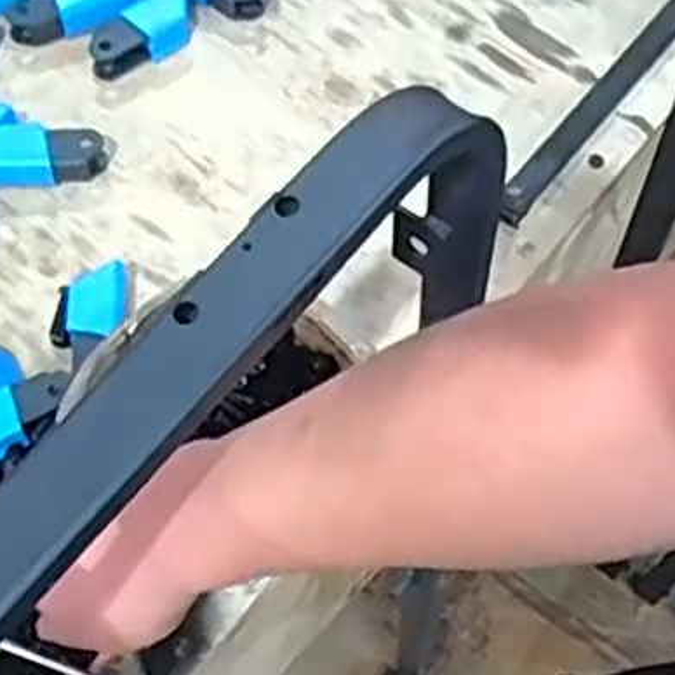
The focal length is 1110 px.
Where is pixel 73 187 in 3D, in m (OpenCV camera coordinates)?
(-0.175, -0.100, 0.740)

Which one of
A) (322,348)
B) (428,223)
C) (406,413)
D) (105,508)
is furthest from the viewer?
(322,348)

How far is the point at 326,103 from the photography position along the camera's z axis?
2.549 feet

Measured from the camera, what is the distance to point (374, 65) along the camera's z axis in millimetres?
792

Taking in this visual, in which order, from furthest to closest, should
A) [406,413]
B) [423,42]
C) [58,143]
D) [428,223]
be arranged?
[423,42]
[58,143]
[428,223]
[406,413]

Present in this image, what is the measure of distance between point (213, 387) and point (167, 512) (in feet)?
0.397

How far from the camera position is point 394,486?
15.74 inches

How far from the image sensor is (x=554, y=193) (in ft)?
2.465

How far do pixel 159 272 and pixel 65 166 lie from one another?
9.5cm

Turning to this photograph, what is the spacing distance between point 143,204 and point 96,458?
1.344 ft

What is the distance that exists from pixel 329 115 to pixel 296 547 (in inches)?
16.56

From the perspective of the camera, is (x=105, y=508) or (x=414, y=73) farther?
(x=414, y=73)

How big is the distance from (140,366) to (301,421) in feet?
0.273

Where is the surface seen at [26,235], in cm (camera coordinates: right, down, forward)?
(-20.3, -6.7, 72.4)

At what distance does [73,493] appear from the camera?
1.136 ft

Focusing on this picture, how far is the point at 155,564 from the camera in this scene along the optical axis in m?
0.464

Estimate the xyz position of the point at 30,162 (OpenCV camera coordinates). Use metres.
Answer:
(-0.199, -0.113, 0.721)

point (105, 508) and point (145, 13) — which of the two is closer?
point (105, 508)

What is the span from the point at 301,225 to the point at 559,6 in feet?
1.723

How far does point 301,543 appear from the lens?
1.384 feet

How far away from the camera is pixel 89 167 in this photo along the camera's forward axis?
73.4 centimetres

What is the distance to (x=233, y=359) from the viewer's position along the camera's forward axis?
0.356m

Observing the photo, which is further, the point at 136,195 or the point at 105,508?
the point at 136,195
